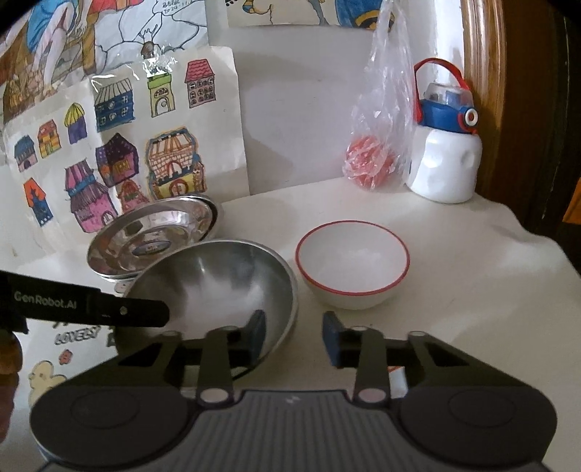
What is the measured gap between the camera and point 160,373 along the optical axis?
0.060 meters

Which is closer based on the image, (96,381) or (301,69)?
(96,381)

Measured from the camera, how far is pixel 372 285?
0.725ft

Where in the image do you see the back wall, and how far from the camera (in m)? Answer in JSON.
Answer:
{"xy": [296, 109], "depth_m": 0.334}

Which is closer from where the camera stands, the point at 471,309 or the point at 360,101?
the point at 471,309

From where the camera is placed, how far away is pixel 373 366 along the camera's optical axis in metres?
0.068

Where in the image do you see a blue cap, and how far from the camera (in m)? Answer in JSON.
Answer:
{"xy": [441, 117], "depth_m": 0.261}

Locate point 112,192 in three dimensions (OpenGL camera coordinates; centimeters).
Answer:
(-25.5, 8.4, -30.9)

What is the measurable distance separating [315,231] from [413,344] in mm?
161

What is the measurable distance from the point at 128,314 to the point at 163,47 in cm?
31.3

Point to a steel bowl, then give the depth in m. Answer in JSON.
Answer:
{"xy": [225, 280], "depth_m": 0.193}

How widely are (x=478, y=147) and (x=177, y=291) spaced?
1.214 feet

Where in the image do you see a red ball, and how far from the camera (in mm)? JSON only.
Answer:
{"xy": [370, 160], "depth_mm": 325}

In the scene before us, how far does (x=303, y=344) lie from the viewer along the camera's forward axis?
0.185 metres

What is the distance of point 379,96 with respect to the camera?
0.860ft

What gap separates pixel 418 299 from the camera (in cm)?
20.5

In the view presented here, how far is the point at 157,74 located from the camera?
0.816ft

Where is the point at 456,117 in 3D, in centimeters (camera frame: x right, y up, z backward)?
(19.5, 16.0, -24.8)

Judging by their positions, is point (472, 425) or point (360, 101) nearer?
point (472, 425)

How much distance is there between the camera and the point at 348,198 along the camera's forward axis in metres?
0.348

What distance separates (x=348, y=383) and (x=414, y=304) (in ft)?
0.289
